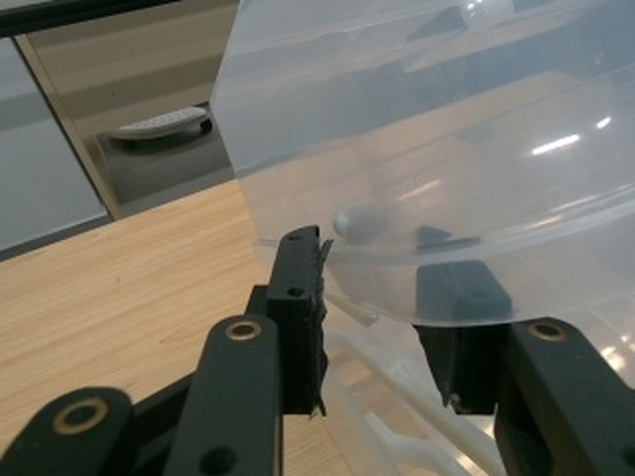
Q: How far away does the surface at x=536, y=326 sit from the point where this was shot?
(A) 13.9 cm
(B) 7.4 cm
A: (B)
Q: Find the distance between the surface at x=10, y=365 and the camera.
(A) 32.3 cm
(B) 4.0 cm
(C) 16.1 cm
(D) 8.1 cm
A: (A)
Q: What distance separates the surface at x=530, y=278 from the camera?
(A) 3.8 cm
(B) 7.6 cm
A: (B)
